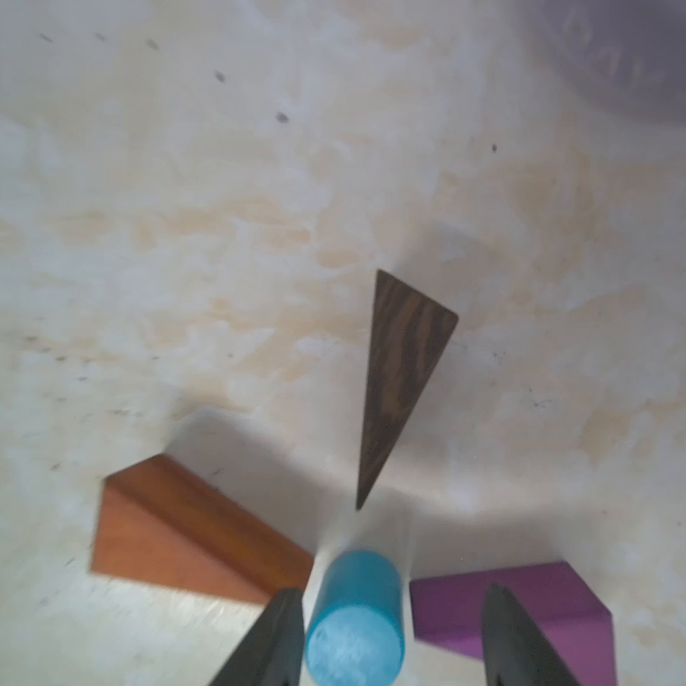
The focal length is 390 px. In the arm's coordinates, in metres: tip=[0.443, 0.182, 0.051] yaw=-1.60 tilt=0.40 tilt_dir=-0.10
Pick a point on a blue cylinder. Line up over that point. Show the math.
Blue cylinder: at (355, 624)
Going straight down, the gripper lands at: (394, 519)
Error right in the picture: about -0.012 m
Error up in the picture: about -0.014 m
Picture right, in the arm's axes = (cos(yaw), sin(yaw)) = (cos(-1.60), sin(-1.60)) = (-0.029, -1.000)
Picture up, in the arm's axes = (-sin(yaw), cos(yaw)) = (1.000, -0.029)
Move = error right * picture right + error up * picture up = -0.012 * (-0.029, -1.000) + (-0.014) * (1.000, -0.029) = (-0.014, 0.012) m
New position = tip + move = (0.443, 0.182) + (-0.014, 0.012) = (0.429, 0.194) m
Distance to move = sqrt((-0.014)^2 + 0.012^2) = 0.018 m
Lined up before the move (within 0.02 m)? 0.018 < 0.02, so yes
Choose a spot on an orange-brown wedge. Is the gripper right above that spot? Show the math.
Orange-brown wedge: at (189, 540)
Going straight down, the gripper lands at: (394, 519)
Error right in the picture: about -0.059 m
Error up in the picture: about 0.004 m
Picture right, in the arm's axes = (cos(yaw), sin(yaw)) = (cos(-1.60), sin(-1.60)) = (-0.029, -1.000)
Picture up, in the arm's axes = (-sin(yaw), cos(yaw)) = (1.000, -0.029)
Move = error right * picture right + error up * picture up = -0.059 * (-0.029, -1.000) + 0.004 * (1.000, -0.029) = (0.006, 0.059) m
New position = tip + move = (0.443, 0.182) + (0.006, 0.059) = (0.449, 0.241) m
Distance to move = sqrt(0.006^2 + 0.059^2) = 0.059 m
Lined up (within 0.02 m)? 0.059 >= 0.02, so no
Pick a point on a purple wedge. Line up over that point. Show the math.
Purple wedge: at (539, 606)
Going straight down, the gripper lands at: (394, 519)
Error right in the picture: about 0.046 m
Error up in the picture: about -0.020 m
Picture right, in the arm's axes = (cos(yaw), sin(yaw)) = (cos(-1.60), sin(-1.60)) = (-0.029, -1.000)
Picture up, in the arm's axes = (-sin(yaw), cos(yaw)) = (1.000, -0.029)
Move = error right * picture right + error up * picture up = 0.046 * (-0.029, -1.000) + (-0.020) * (1.000, -0.029) = (-0.021, -0.045) m
New position = tip + move = (0.443, 0.182) + (-0.021, -0.045) = (0.422, 0.137) m
Distance to move = sqrt((-0.021)^2 + (-0.045)^2) = 0.050 m
Lined up before the move (within 0.02 m)? 0.050 >= 0.02, so no
